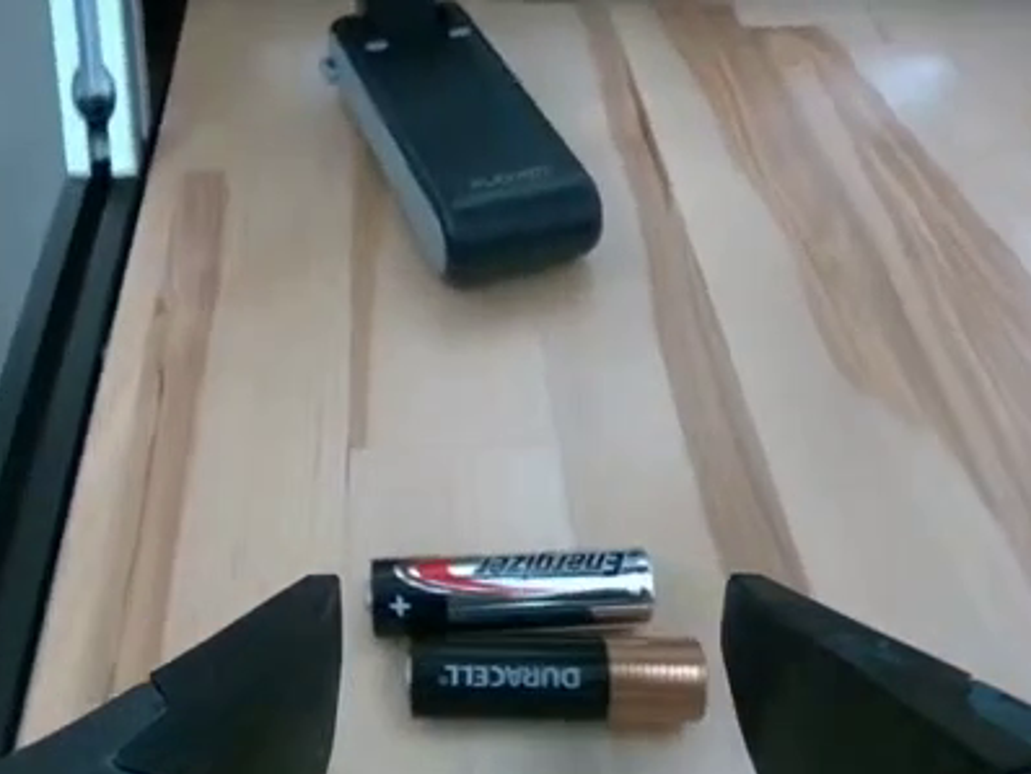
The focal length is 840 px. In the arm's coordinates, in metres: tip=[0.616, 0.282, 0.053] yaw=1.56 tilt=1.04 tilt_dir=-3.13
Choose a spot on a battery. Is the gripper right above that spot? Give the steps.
Battery: at (547, 591)
Where the gripper would land: (520, 724)
Error right in the image ~ 0.006 m
Error up in the image ~ 0.021 m
Image right, in the arm's axes = (cos(yaw), sin(yaw)) = (cos(1.56), sin(1.56)) = (0.011, 1.000)
Image up, in the arm's axes = (-sin(yaw), cos(yaw)) = (-1.000, 0.011)
Move = error right * image right + error up * image up = 0.006 * (0.011, 1.000) + 0.021 * (-1.000, 0.011) = (-0.021, 0.006) m
New position = tip + move = (0.616, 0.282) + (-0.021, 0.006) = (0.595, 0.288) m
Length of the move = sqrt((-0.021)**2 + 0.006**2) = 0.022 m
Lined up (within 0.02 m)? 0.022 >= 0.02, so no
